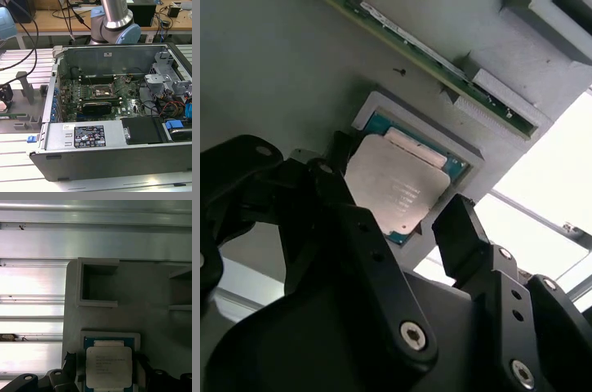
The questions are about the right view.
Question: How far does the spot at pixel column 527, row 189 lie from the point of view of this shot (mm)?
Answer: 170 mm.

Question: What's farther from the viewpoint: the spot at pixel column 341, row 212 or the cpu at column 400, row 187?
Answer: The cpu at column 400, row 187.

Question: Please report the distance between the lens and the spot at pixel column 451, row 38. Give it in mm.
Answer: 126 mm.

Question: Guess how far the spot at pixel column 287, row 361 is from the lens. Give it in mm.
Answer: 56 mm.

Question: What's the camera's distance to the spot at pixel column 515, row 184 (mm)?
Answer: 168 mm.

Question: distance camera the spot at pixel column 238, row 74
Give it in mm.
Answer: 132 mm.

Question: How far back from the lens is the spot at pixel column 213, row 203 (mm)?
Answer: 79 mm.

